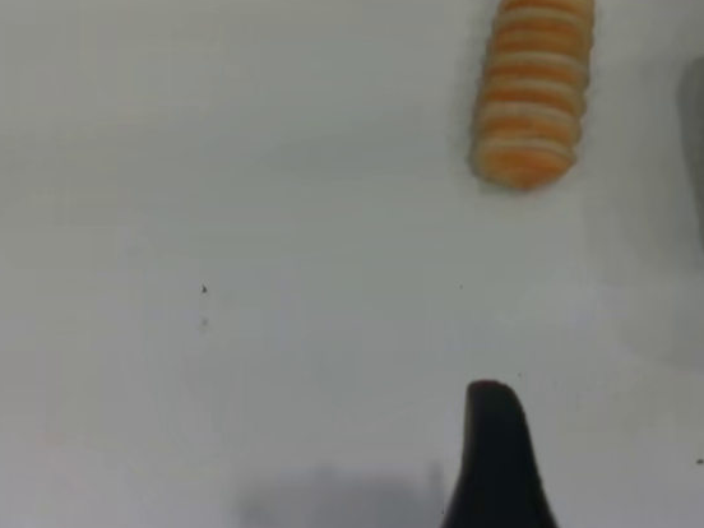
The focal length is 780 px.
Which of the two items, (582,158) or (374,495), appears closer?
(374,495)

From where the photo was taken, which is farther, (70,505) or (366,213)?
(366,213)

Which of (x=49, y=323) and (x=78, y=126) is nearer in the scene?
(x=49, y=323)

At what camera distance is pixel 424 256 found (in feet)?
1.54

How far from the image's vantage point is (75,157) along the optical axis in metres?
0.49

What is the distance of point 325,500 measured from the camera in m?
0.43

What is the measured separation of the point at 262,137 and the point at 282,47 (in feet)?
0.21

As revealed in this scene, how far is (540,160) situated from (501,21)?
0.10 metres

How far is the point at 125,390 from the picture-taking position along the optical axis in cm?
45.2

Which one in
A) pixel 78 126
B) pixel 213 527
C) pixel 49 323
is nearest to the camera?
pixel 213 527

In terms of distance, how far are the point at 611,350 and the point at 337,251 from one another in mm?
171

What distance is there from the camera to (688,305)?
45.8 cm

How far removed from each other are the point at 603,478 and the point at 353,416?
141 millimetres

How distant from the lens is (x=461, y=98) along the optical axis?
19.76 inches

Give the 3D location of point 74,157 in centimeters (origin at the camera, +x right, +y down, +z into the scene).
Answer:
(-17.3, -6.7, 49.5)

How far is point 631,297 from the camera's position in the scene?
46.0cm

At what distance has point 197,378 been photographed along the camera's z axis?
453 mm

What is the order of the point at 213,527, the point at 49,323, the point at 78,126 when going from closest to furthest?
the point at 213,527 → the point at 49,323 → the point at 78,126

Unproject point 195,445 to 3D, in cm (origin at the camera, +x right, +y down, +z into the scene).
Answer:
(-8.7, 10.2, 44.1)

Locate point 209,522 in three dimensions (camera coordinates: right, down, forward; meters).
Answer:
(-0.077, 0.140, 0.429)

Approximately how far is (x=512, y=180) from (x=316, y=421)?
0.18 meters

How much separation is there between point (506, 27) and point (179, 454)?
12.63 inches

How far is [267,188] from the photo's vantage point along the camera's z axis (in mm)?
486
